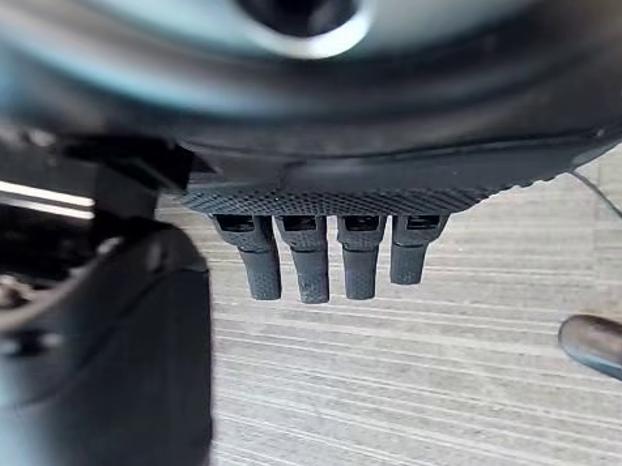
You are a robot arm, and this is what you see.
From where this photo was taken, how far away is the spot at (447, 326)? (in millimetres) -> Approximately 667 mm.
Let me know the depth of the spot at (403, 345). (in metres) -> Depth: 0.713 m.
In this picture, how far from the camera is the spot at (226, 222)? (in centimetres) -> It's roughly 12.4 cm from the lens.
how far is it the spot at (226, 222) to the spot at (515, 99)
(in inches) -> Roughly 3.5 in in a straight line.
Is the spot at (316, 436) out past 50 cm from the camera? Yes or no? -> yes
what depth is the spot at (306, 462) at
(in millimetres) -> The spot at (306, 462) sits about 829 mm away.
